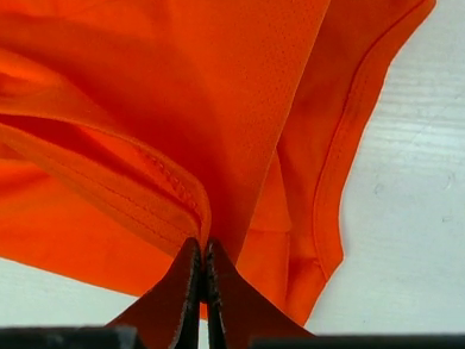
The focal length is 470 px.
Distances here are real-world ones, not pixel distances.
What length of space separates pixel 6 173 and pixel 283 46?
174mm

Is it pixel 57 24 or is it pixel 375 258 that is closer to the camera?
pixel 57 24

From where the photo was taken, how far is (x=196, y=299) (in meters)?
0.094

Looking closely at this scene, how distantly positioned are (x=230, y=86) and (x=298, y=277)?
12.4 centimetres

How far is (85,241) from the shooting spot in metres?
0.274

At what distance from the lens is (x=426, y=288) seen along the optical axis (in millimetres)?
265

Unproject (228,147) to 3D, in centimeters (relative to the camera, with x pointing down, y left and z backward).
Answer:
(-1.1, 0.2, -18.8)

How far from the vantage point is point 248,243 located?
25.0 centimetres

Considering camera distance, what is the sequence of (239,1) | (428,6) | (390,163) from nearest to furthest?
(239,1) → (428,6) → (390,163)

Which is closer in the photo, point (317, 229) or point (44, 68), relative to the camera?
point (44, 68)

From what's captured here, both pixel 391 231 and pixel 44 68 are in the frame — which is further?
pixel 391 231

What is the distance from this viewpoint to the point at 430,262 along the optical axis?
258 millimetres

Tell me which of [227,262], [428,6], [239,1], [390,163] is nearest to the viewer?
[227,262]

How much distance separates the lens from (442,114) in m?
0.226

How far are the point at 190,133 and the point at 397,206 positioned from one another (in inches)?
4.75

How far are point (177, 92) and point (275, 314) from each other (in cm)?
13.1

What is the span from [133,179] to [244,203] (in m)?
0.056

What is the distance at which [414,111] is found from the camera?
22.7 centimetres

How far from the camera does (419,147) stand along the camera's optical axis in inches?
9.19

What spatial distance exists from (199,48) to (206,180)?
5.5 centimetres

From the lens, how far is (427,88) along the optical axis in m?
0.222

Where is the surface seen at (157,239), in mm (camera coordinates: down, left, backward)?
(30, 35, -218)

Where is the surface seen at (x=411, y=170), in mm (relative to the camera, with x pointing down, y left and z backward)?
(-2, -89, -239)
